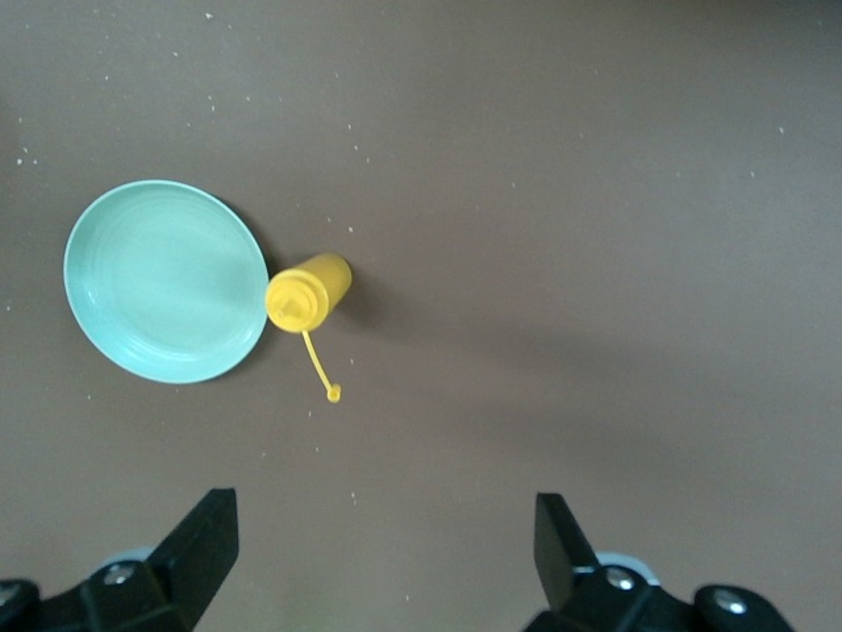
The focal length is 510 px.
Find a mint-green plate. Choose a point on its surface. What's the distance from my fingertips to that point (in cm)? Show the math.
Where the fingertips would meet: at (390, 503), depth: about 16.4 cm
Mint-green plate: at (167, 277), depth: about 50.6 cm
Ahead = object depth - fingertip depth = 50.6 - 16.4 = 34.2 cm
Right of the fingertips: about -24.6 cm
Down from the fingertips: about -10.1 cm
Total distance = sqrt(ahead^2 + right^2 + down^2) = sqrt(34.2^2 + (-24.6)^2 + (-10.1)^2) = 43.3 cm
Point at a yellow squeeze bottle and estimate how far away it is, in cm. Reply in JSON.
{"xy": [303, 292], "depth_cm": 36.1}
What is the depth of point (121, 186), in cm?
46.5
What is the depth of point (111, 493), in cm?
57.2
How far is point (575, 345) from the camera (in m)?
0.529
